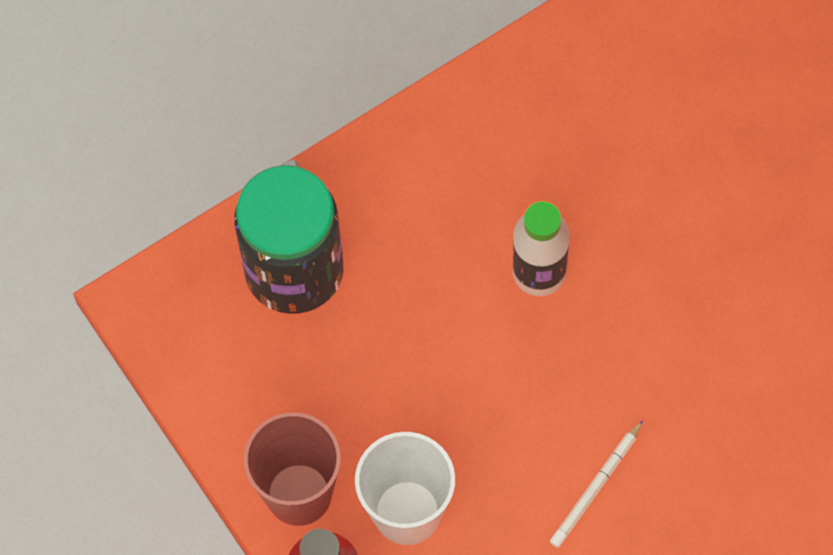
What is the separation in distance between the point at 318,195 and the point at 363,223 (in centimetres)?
14.4

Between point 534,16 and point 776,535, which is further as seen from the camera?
point 534,16

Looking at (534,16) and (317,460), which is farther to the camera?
(534,16)

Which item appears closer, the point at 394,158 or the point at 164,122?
the point at 394,158

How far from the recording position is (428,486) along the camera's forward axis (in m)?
2.42

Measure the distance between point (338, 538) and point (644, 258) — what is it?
0.40 m

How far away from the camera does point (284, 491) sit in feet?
7.98

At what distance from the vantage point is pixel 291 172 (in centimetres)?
239.0

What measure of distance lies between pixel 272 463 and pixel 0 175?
2.947 feet

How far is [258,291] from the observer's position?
2466 millimetres

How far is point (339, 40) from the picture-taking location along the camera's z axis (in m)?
3.26

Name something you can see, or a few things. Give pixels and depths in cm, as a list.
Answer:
- bottle [541,250]: 240.8 cm
- cup [293,466]: 244.0 cm

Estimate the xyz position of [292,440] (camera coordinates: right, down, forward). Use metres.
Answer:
(-0.100, 0.133, 2.397)

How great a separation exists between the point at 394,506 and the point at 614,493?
0.18 meters

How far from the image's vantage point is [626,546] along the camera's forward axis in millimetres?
2415

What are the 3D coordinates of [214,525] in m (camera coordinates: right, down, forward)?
(-0.209, 0.258, 3.061)

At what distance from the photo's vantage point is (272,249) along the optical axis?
236.6 centimetres

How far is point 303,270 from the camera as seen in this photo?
2396mm
